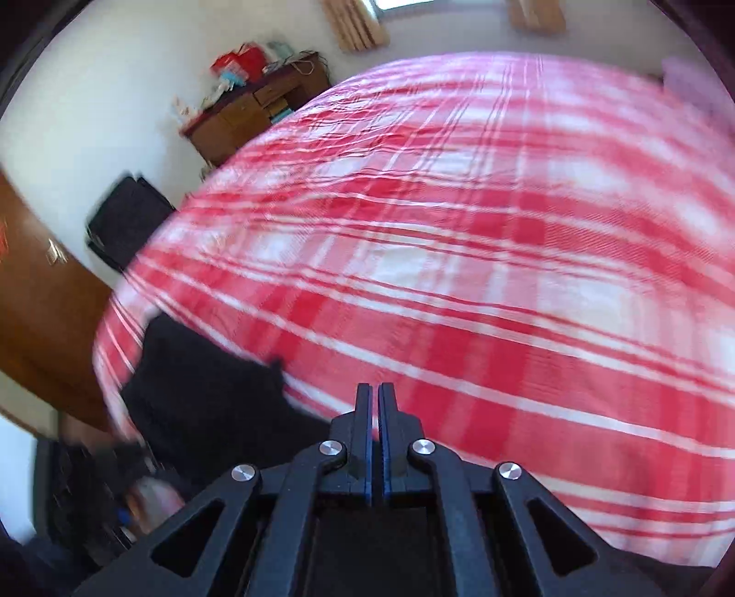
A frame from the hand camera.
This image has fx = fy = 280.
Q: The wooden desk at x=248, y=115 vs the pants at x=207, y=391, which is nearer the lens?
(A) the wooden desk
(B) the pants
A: (B) the pants
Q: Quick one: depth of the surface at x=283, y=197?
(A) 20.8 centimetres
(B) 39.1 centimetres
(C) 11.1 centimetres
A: (B) 39.1 centimetres
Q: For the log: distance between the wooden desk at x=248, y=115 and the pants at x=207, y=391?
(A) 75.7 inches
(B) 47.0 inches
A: (A) 75.7 inches
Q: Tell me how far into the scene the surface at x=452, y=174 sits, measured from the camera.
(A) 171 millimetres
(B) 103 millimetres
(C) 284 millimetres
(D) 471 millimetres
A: (C) 284 millimetres
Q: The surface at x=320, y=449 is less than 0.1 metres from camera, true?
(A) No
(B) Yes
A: (B) Yes
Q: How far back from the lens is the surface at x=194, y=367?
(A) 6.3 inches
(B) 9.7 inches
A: (B) 9.7 inches
